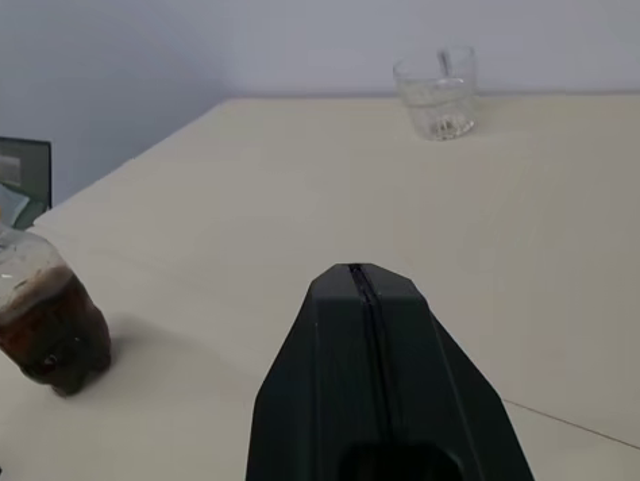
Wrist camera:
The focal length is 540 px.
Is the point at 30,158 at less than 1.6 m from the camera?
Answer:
yes
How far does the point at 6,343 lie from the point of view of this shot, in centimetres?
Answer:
approximately 34.9 cm
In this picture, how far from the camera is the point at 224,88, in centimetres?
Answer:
approximately 84.9 cm
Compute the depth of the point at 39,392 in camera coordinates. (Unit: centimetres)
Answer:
approximately 39.5 cm
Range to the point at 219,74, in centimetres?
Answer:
approximately 83.9 cm
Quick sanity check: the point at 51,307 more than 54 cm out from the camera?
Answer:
no
